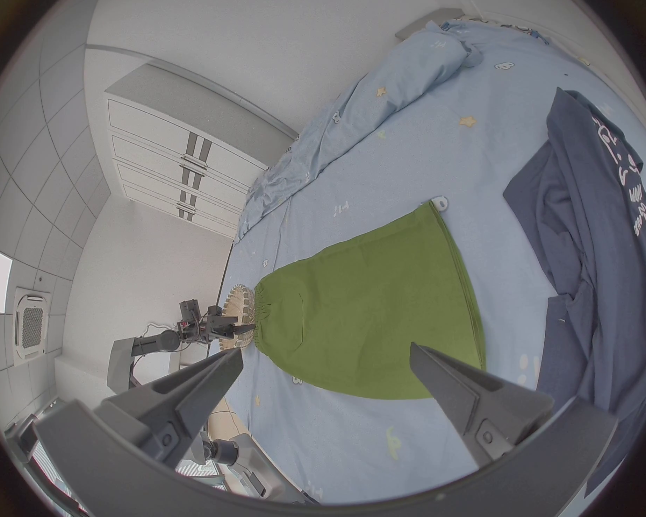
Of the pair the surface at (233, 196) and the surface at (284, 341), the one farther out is the surface at (233, 196).
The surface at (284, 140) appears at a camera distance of 1.428 m.
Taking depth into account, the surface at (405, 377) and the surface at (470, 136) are 0.392 m apart.
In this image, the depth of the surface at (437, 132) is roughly 0.279 m.
